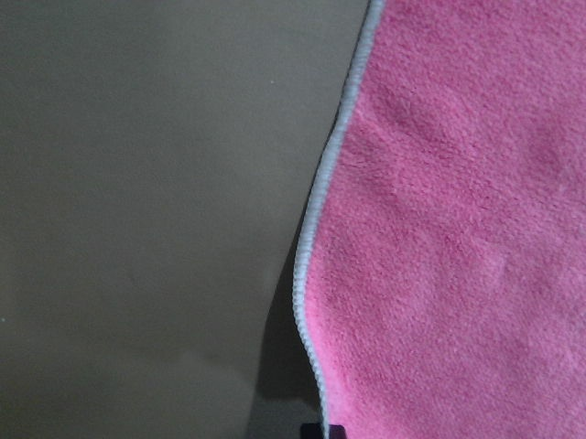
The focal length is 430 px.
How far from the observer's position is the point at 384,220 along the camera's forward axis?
17.9cm

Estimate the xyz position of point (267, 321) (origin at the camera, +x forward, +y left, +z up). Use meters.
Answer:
(0.181, 0.011, -0.042)

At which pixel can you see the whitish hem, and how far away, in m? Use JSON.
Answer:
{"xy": [309, 227], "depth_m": 0.177}

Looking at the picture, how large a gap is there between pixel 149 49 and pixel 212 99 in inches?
1.22

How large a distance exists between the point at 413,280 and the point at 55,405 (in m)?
0.16

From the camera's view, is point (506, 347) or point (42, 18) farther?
point (506, 347)

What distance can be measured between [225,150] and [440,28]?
10.2cm

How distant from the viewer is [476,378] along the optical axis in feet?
0.61

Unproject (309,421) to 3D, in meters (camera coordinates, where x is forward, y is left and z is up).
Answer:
(0.186, -0.007, -0.087)

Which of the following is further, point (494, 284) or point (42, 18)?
point (494, 284)

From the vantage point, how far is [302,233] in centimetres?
17.7

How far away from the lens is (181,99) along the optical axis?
171mm

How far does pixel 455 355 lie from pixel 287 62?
5.66 inches

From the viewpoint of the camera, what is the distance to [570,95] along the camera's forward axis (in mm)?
182

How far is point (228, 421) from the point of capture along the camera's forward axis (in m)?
0.18

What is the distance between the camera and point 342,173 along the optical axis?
17.7cm

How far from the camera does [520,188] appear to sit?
0.601 feet
